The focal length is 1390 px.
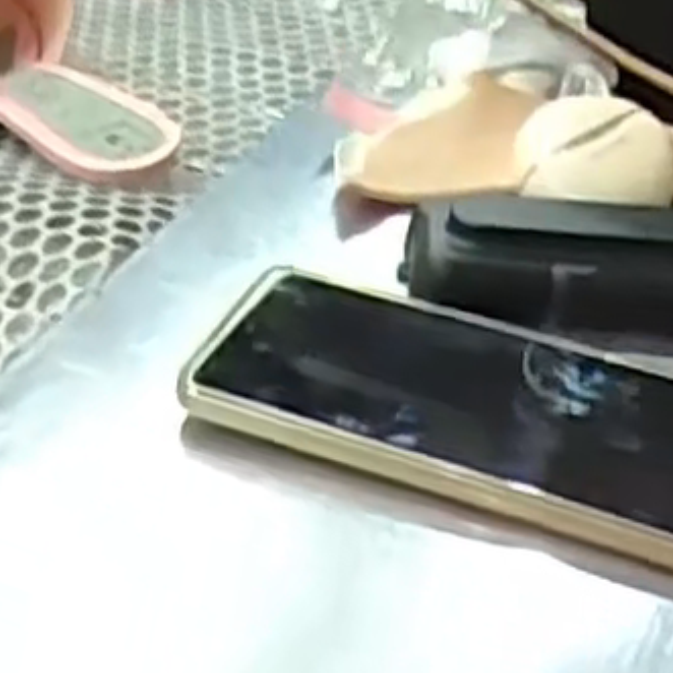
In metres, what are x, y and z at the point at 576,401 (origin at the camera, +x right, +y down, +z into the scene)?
(0.071, 0.019, 0.415)

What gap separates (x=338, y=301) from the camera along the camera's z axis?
447 mm

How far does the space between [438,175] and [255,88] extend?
0.574ft

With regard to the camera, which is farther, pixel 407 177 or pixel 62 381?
pixel 407 177

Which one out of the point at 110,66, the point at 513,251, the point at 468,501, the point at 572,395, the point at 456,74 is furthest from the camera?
the point at 110,66

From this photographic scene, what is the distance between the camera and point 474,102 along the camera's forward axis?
579 millimetres

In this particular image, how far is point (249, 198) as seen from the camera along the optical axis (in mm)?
531

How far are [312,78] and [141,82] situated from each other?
8.4 centimetres

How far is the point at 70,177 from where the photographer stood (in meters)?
0.556

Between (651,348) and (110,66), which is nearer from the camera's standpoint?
(651,348)

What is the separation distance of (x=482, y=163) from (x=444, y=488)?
190 mm

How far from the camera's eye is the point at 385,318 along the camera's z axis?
1.449 feet

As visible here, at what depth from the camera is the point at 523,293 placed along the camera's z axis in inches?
18.36

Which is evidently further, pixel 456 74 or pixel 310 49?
pixel 310 49

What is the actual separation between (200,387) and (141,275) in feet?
0.288

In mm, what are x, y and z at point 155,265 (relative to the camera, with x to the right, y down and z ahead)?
(-63, -25, 480)

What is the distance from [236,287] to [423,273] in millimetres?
64

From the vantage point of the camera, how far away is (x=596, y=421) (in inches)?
15.97

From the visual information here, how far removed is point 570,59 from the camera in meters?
0.590

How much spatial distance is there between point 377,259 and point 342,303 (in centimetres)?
7.1

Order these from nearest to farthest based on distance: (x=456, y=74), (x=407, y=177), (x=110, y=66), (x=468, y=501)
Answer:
(x=468, y=501) → (x=407, y=177) → (x=456, y=74) → (x=110, y=66)

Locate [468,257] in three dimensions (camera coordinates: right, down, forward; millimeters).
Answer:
(44, -26, 464)

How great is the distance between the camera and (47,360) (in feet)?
1.424
